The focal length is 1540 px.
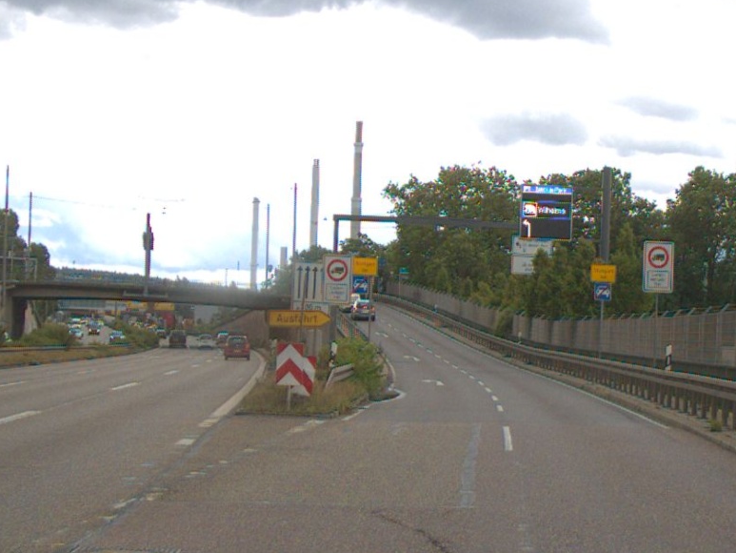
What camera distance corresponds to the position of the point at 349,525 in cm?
1234

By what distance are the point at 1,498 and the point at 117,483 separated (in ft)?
5.29

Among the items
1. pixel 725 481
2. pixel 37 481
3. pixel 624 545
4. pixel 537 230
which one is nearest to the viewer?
pixel 624 545

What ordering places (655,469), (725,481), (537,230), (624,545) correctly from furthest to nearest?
(537,230)
(655,469)
(725,481)
(624,545)

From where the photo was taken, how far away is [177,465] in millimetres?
18075

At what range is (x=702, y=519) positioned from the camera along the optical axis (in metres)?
13.2

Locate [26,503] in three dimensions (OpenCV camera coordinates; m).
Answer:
(-3.05, 1.94, 13.94)

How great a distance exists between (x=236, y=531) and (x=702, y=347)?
26606 millimetres

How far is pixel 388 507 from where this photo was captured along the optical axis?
13695mm

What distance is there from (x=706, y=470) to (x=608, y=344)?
126 feet

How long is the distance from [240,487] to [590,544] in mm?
4999

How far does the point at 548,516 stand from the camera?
1320cm

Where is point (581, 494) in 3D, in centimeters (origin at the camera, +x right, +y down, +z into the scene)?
(215, 209, 1535)

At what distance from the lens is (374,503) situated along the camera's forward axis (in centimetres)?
1408

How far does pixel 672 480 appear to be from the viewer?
17.0 meters

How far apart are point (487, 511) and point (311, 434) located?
430 inches

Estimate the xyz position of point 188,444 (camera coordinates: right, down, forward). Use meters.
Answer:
(-2.45, 2.21, 21.25)

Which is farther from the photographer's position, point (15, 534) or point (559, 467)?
point (559, 467)

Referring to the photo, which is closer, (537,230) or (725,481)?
(725,481)

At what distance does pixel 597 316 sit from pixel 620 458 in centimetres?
4601

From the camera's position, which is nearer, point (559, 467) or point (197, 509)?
point (197, 509)

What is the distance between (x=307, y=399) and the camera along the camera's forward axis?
29660 mm

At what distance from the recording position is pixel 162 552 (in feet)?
34.4
